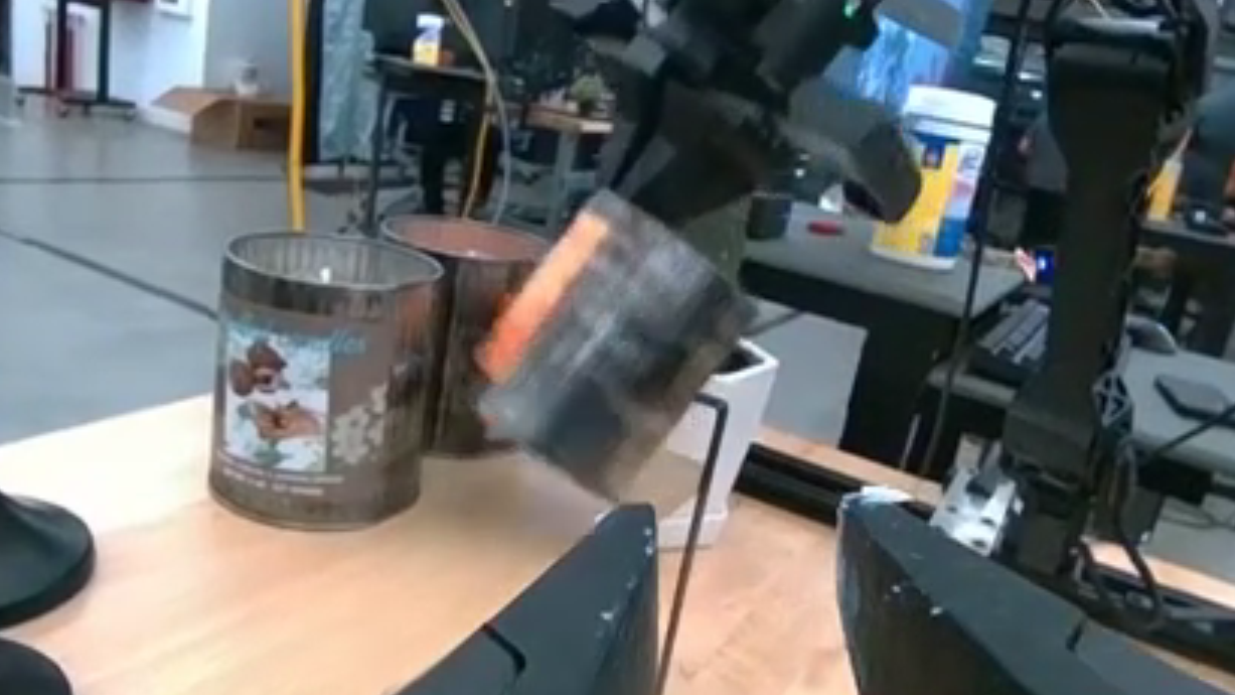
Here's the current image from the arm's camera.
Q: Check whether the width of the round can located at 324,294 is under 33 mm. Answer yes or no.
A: no
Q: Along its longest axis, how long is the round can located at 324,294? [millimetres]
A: ~108 mm
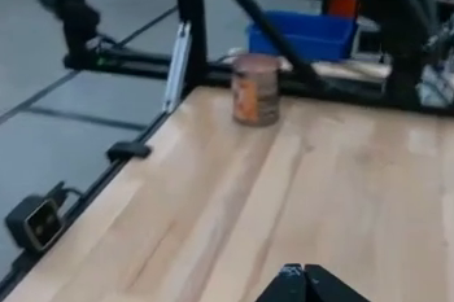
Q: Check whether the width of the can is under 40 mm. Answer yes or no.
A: no
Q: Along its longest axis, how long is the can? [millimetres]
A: ~108 mm
